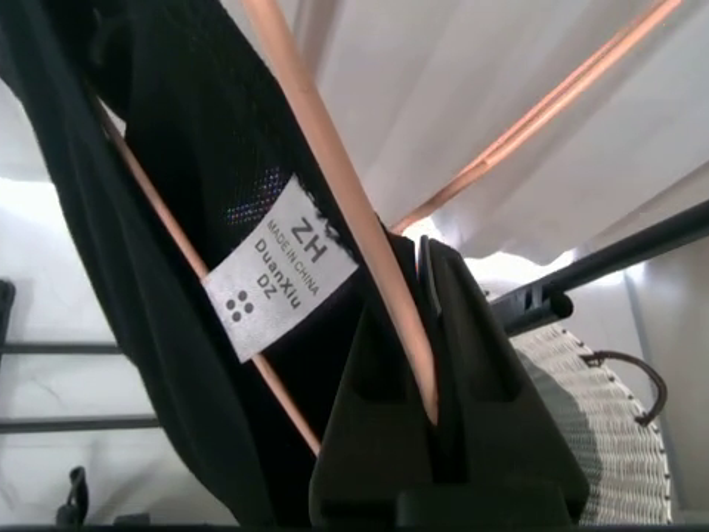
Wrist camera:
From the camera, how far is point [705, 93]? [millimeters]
574 mm
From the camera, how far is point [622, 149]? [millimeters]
685 mm
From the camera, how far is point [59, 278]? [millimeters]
973 mm
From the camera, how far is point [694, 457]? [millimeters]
1242 mm
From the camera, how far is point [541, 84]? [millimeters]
604 mm
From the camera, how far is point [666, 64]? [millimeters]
544 mm
